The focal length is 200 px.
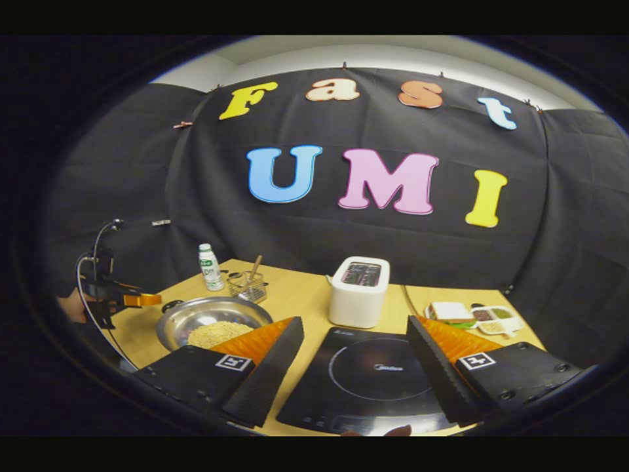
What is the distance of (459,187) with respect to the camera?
1.879 feet

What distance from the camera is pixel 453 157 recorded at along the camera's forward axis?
0.55m

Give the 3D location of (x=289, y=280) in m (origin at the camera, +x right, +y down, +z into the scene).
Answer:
(-0.094, 0.176, 0.694)

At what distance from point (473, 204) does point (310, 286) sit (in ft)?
2.32

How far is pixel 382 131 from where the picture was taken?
2.041ft

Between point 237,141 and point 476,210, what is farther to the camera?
point 237,141

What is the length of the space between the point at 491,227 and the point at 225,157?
124.8 centimetres

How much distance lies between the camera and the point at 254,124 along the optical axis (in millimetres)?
769

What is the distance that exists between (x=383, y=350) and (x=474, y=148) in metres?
0.85

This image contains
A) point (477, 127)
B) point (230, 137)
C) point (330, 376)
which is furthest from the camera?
point (230, 137)

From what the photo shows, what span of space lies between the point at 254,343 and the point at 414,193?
71.7 centimetres

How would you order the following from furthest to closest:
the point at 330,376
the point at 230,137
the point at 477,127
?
the point at 230,137 > the point at 477,127 > the point at 330,376

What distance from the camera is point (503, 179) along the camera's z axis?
18.85 inches

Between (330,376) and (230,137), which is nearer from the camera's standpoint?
(330,376)

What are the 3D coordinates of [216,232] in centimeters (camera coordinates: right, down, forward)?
(-53.7, -3.4, 96.6)

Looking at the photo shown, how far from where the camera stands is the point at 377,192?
0.69 metres

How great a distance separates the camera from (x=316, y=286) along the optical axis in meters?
0.65

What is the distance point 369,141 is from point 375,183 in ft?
0.63

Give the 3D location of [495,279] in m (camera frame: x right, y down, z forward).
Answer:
(0.809, 0.212, 0.591)

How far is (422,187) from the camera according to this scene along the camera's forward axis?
0.62 meters

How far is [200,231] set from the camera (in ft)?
3.07

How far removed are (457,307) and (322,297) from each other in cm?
38.9
